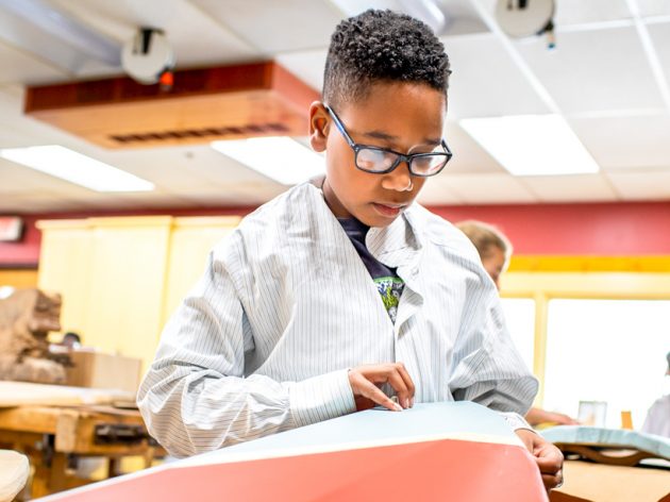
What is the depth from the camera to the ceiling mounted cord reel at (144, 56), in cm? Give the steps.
Opposite edges: (147, 26), (147, 84)
Actual span across the line of sight ≈ 28.5 cm
Span in pixels = 84 - 26 = 58 px
Focal length ≈ 900 px
Depth = focal length · actual span / span in pixels = 900 · 28.5 / 58 = 442.2 cm
